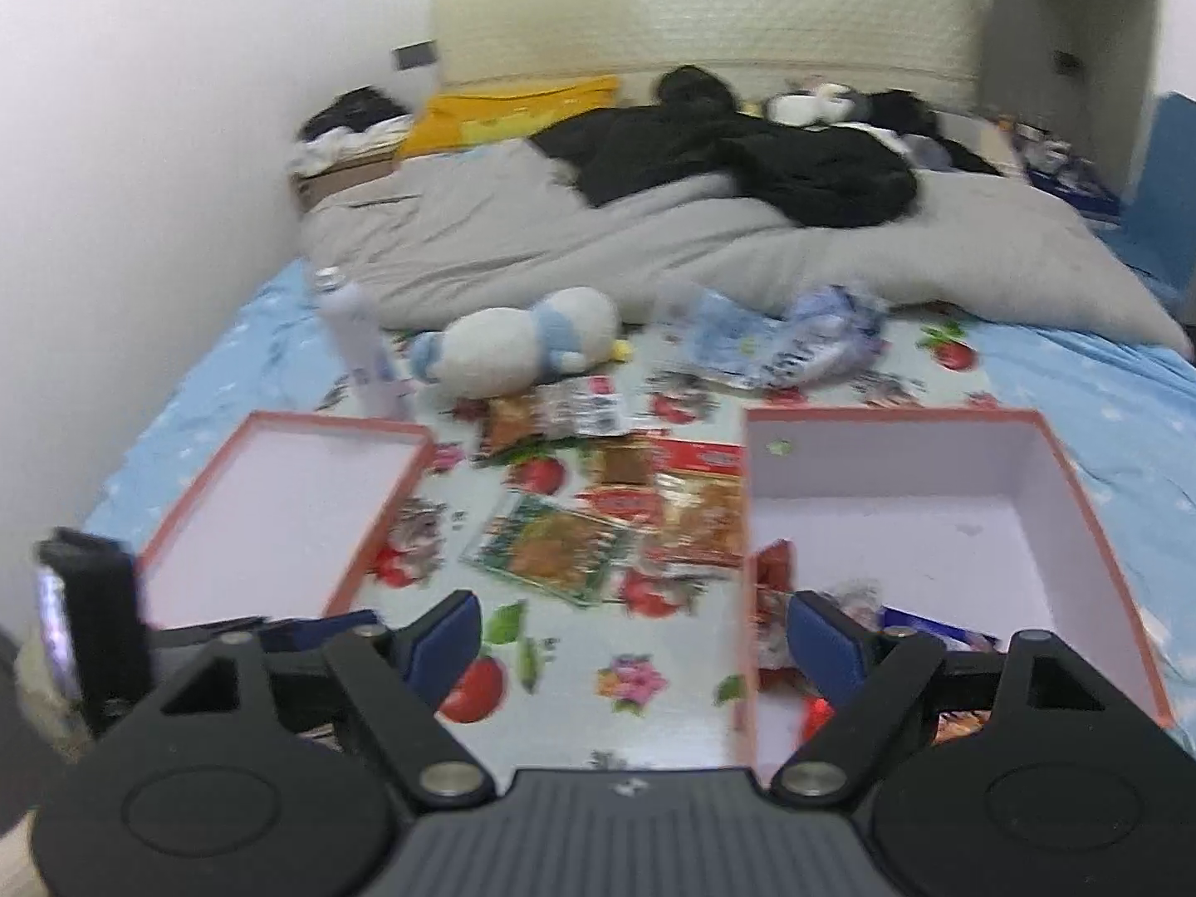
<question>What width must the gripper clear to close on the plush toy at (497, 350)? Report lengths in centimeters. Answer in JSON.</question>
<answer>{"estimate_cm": 10.1}</answer>
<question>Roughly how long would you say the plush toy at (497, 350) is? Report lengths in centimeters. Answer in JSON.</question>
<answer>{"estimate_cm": 26.9}</answer>
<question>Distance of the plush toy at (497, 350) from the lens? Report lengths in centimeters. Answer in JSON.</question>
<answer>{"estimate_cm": 69.7}</answer>
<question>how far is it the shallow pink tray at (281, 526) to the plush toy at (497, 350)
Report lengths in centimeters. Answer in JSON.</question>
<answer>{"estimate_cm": 33.6}</answer>
